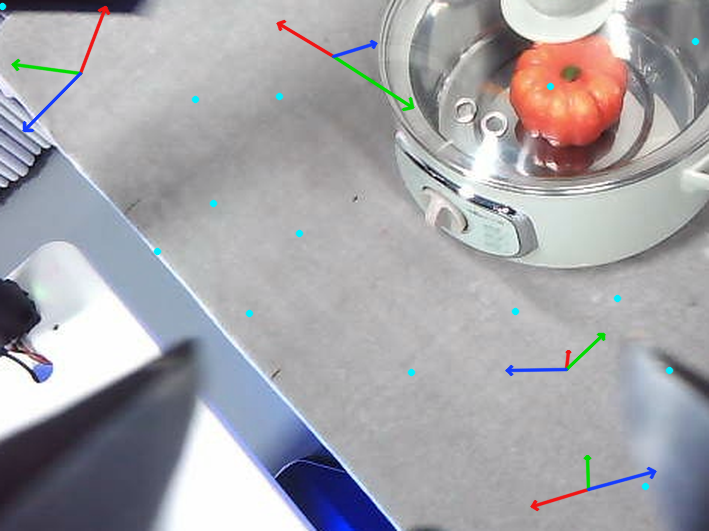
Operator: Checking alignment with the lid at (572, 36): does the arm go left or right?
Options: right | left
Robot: right
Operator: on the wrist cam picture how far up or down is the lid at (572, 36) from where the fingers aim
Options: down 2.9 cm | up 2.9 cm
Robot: up 2.9 cm
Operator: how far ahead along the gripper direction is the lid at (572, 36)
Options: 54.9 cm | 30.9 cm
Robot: 30.9 cm
